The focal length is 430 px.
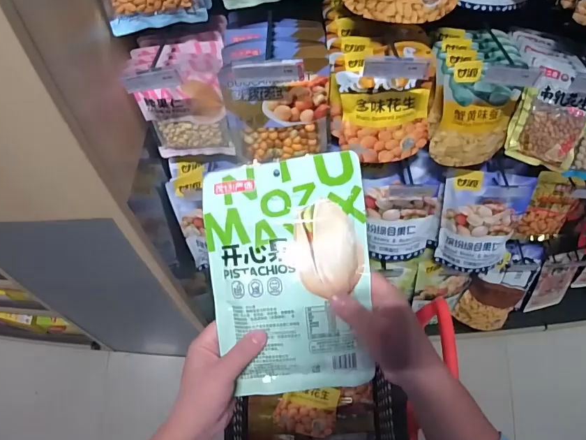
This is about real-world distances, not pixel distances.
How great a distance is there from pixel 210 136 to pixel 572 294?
135.3cm

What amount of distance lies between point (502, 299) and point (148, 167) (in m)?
1.063

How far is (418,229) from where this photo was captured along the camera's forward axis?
1.035 meters

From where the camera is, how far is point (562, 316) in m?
1.346

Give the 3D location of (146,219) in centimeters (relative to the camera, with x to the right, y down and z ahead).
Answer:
(-33.8, -0.2, 94.5)

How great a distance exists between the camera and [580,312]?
1318mm

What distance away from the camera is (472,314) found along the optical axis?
1.297 meters

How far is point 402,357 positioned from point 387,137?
466 mm

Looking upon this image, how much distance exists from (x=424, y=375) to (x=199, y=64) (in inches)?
22.37

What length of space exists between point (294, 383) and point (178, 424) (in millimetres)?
130

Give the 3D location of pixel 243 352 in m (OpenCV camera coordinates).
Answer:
(-0.049, 0.133, 0.415)

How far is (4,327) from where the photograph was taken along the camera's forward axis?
136.8 cm

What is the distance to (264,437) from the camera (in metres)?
1.094

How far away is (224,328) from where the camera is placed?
1.429ft

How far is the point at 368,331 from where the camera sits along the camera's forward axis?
1.303ft

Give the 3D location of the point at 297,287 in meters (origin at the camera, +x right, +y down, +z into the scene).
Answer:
(0.005, 0.068, 0.426)

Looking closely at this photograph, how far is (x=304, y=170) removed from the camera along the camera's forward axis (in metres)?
0.433

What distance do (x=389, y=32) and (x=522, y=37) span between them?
278 millimetres
